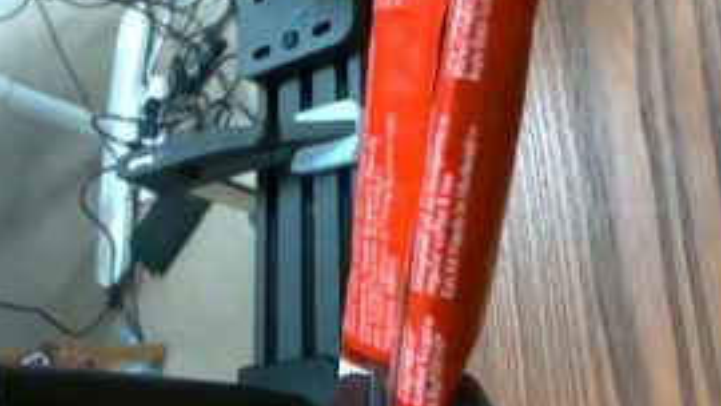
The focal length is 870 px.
The range from the camera to the spot at x=658, y=20 is 30.9 centimeters.
The camera is separated from the spot at x=100, y=81 by 184.1 centimeters.
The spot at x=113, y=9 and the spot at x=658, y=20 sit about 172.8 centimeters from each other.
Comparing the spot at x=604, y=319 with the spot at x=113, y=9, the object at greater depth is the spot at x=113, y=9.
